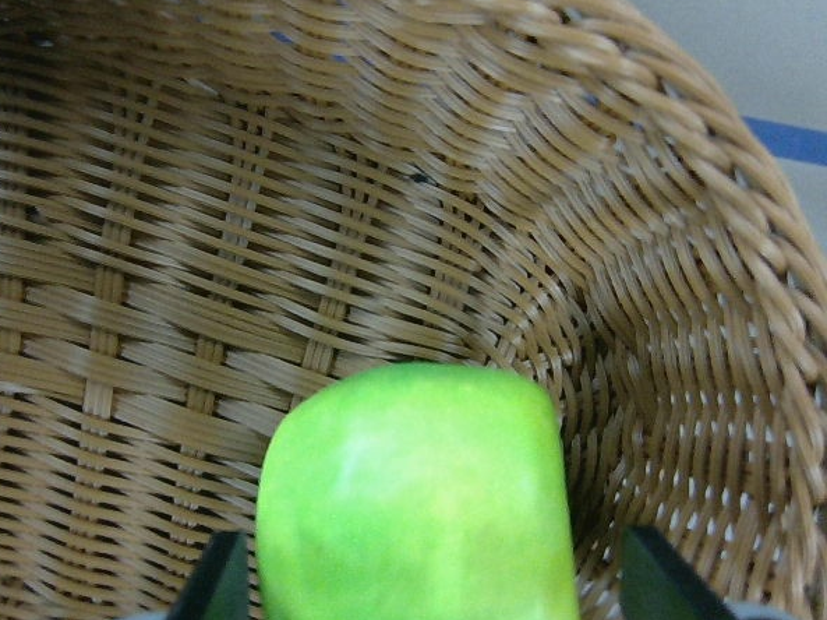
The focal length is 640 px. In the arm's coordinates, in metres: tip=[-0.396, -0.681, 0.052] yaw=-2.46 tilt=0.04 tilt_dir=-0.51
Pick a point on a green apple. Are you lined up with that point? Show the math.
Green apple: pixel (413, 518)
Spot straight below the gripper: (432, 550)
Offset right in the picture ≈ -0.005 m
Offset up in the picture ≈ 0.017 m
Picture right, in the arm's axes = (cos(yaw), sin(yaw)) = (cos(-2.46), sin(-2.46)) = (-0.777, -0.630)
Picture up, in the arm's axes = (-sin(yaw), cos(yaw)) = (0.630, -0.777)
Move = offset right · picture right + offset up · picture up = -0.005 · (-0.777, -0.630) + 0.017 · (0.630, -0.777) = (0.015, -0.010) m
Goal = tip + move = (-0.396, -0.681) + (0.015, -0.010) = (-0.381, -0.691) m
Distance to move = √(0.015² + (-0.010)²) = 0.018 m
Lined up (within 0.02 m)? 0.018 < 0.02, so yes
